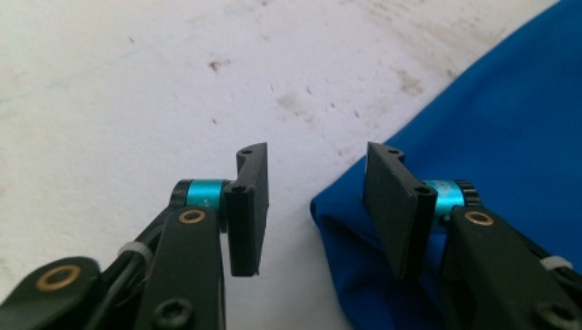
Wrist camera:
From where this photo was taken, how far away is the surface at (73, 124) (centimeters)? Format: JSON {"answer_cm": 14.7}
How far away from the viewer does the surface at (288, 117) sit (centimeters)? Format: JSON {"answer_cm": 15.8}
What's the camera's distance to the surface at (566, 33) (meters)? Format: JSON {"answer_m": 0.209}
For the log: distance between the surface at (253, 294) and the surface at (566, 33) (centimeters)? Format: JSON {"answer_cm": 26.9}
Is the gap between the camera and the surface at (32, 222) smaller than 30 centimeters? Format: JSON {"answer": true}
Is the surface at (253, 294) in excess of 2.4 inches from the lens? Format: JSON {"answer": true}
